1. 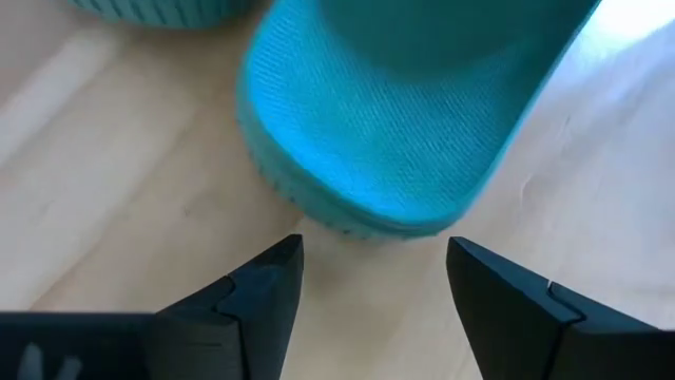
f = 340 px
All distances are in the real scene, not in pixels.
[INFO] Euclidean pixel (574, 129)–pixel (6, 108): 21 cm
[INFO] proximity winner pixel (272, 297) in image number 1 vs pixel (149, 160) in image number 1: Pixel (272, 297) in image number 1
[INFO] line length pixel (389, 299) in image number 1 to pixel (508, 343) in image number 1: 5 cm
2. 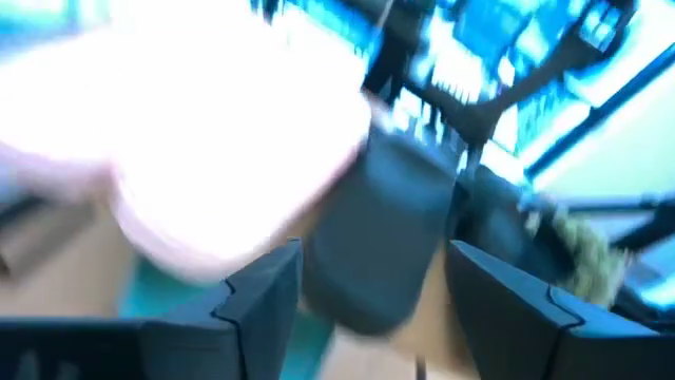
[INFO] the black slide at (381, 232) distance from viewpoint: 19 cm
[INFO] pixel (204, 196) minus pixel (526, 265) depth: -8 cm
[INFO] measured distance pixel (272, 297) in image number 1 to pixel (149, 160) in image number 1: 7 cm
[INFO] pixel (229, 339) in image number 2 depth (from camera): 5 cm
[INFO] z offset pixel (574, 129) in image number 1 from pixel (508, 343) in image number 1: 8 cm
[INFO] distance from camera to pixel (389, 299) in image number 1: 12 cm
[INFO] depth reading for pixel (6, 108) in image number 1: 10 cm
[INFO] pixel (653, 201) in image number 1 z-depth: 15 cm
